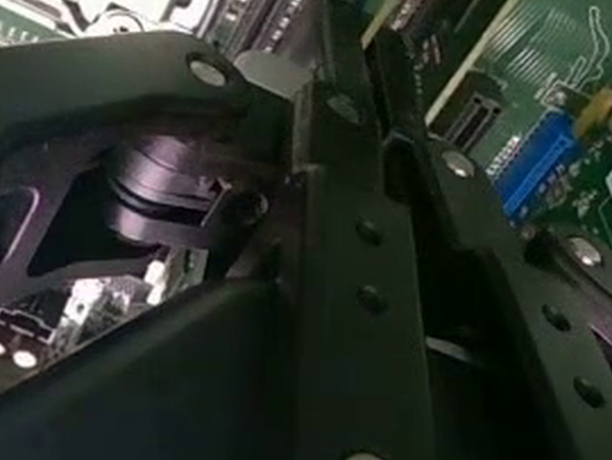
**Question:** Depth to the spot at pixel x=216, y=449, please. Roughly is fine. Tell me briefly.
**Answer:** Its depth is about 3 inches.

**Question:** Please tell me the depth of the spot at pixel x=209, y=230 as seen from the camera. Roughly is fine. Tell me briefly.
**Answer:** Its depth is about 5 inches.

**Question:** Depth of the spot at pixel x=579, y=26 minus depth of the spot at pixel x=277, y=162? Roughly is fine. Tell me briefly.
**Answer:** The gap is 2 inches.

